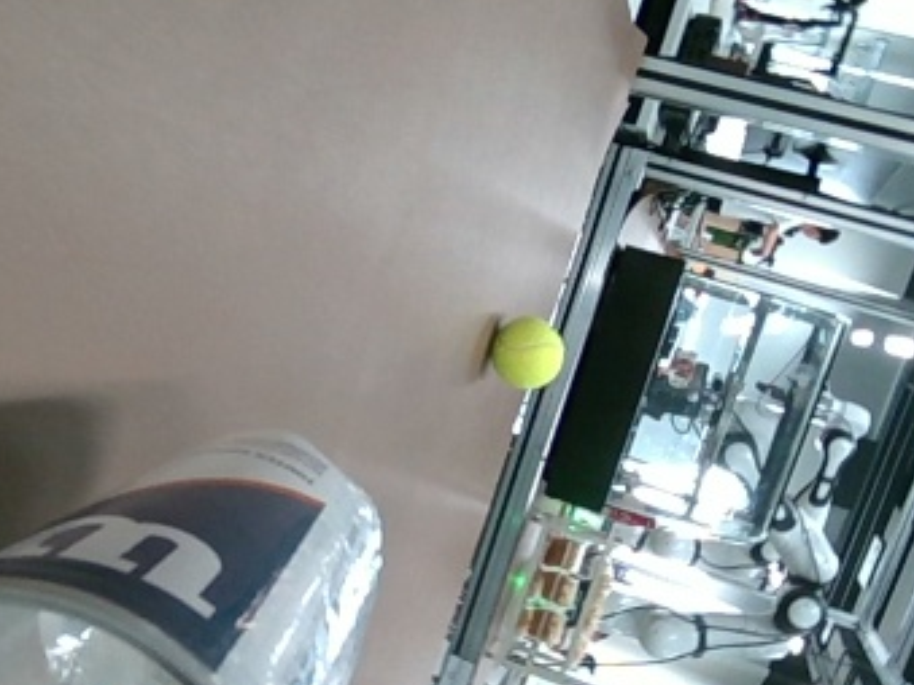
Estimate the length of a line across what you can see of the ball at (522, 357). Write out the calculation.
Actual size: about 6.5 cm
Edge pixels: (502, 378), (552, 329)
Apparent size = sqrt((552 - 502)^2 + (378 - 329)^2) = 70 px
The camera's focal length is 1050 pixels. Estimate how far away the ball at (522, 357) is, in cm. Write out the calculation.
Distance = focal length * actual size / apparent size = 1050 * 6.5 / 70 = 97.5 cm
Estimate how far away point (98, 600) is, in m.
0.155
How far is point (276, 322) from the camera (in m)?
0.445
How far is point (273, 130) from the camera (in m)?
0.379
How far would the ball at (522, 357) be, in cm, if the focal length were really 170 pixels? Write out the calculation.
Distance = focal length * actual size / apparent size = 170 * 6.5 / 70 = 15.8 cm
